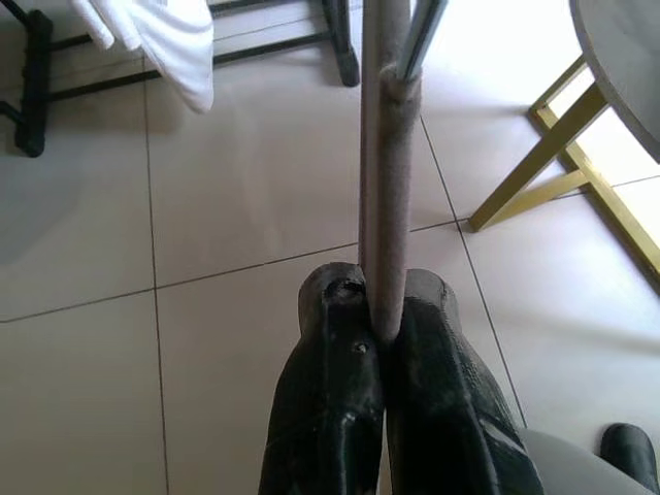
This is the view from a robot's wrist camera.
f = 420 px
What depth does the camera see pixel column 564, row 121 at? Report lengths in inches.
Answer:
That's 17.9 inches.
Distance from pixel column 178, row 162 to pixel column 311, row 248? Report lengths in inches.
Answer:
That's roughly 12.8 inches.
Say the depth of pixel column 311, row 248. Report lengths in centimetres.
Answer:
The camera is 71.8 centimetres from pixel column 311, row 248.
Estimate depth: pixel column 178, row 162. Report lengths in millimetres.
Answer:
The depth is 807 millimetres.
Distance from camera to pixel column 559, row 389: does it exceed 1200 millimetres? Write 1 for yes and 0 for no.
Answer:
0
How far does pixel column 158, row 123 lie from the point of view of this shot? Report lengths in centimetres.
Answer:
Approximately 83.9 centimetres.
